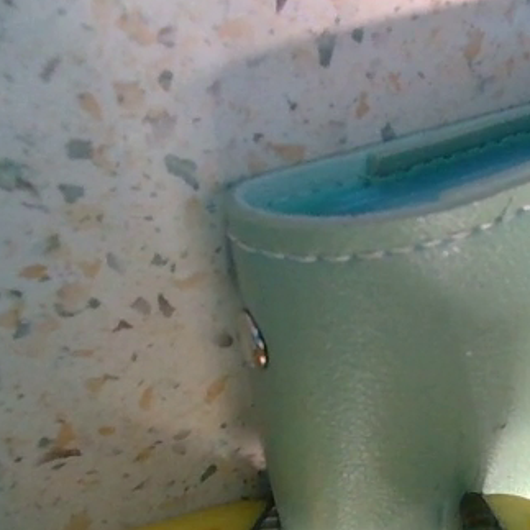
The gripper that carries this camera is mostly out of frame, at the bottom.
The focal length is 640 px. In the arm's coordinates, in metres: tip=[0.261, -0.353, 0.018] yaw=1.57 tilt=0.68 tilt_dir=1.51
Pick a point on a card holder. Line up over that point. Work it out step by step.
Card holder: pixel (494, 307)
Where the gripper would land: (371, 524)
Offset right in the image ≈ 0.010 m
Offset up in the image ≈ 0.038 m
Image right, in the arm's axes = (cos(yaw), sin(yaw)) = (cos(1.57), sin(1.57)) = (0.001, 1.000)
Image up, in the arm's axes = (-sin(yaw), cos(yaw)) = (-1.000, 0.001)
Move = offset right × image right + offset up × image up = 0.010 × (0.001, 1.000) + 0.038 × (-1.000, 0.001) = (-0.038, 0.010) m
Target = tip + move = (0.261, -0.353) + (-0.038, 0.010) = (0.223, -0.343) m
Length of the move = √((-0.038)² + 0.010²) = 0.039 m
Lined up to begin with (within 0.02 m)? 0.039 ≥ 0.02, so no
